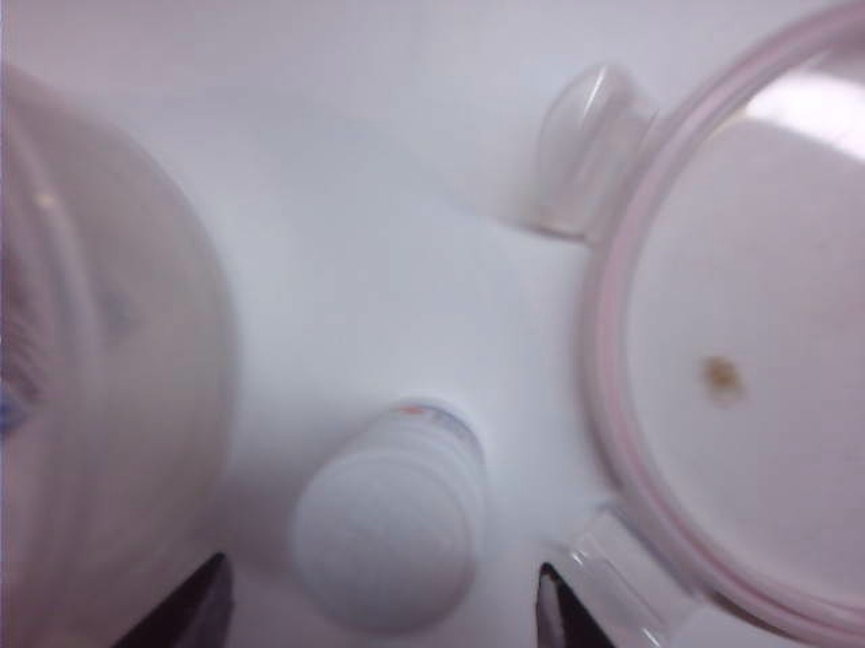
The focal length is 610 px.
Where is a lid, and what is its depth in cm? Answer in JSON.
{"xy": [727, 347], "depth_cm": 15.6}
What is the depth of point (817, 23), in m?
0.148
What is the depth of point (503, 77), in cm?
15.7
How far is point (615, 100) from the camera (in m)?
0.154
